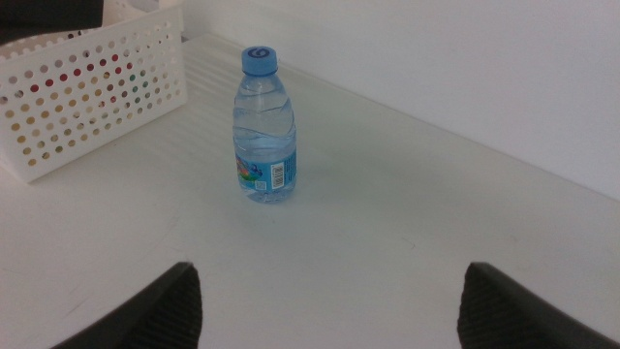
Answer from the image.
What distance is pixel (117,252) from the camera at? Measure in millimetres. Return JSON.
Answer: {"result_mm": 432}
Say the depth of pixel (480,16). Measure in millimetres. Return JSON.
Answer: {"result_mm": 501}
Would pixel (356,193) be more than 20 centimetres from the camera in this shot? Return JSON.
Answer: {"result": true}
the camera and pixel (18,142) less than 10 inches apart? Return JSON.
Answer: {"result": false}
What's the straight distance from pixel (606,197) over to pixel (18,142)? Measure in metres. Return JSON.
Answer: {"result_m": 0.653}
